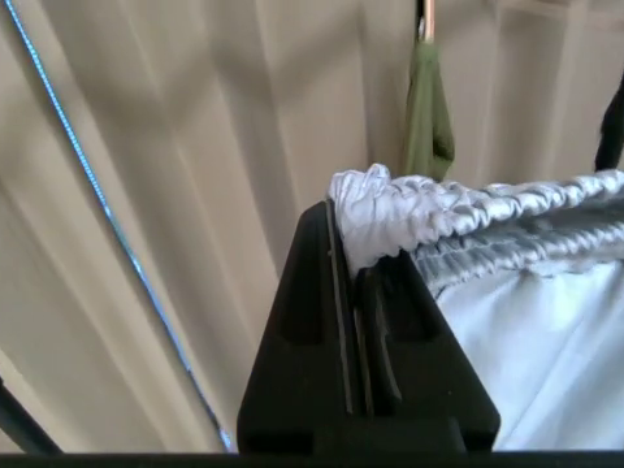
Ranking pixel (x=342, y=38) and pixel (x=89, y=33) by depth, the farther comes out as pixel (x=342, y=38).
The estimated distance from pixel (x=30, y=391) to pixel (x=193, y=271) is 12.6 inches.
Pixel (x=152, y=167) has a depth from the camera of 20.9 inches.
